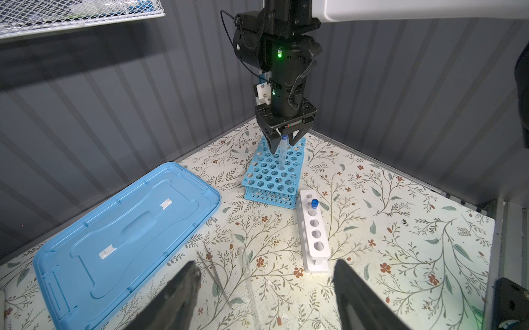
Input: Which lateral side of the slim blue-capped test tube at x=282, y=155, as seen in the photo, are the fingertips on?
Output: Left.
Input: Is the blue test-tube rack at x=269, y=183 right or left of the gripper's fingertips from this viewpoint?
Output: Right.
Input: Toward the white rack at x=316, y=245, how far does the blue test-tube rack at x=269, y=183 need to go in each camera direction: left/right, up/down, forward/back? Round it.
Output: Right: 9 cm, down: 10 cm, back: 9 cm.
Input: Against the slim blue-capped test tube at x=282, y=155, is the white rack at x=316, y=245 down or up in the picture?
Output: Down.
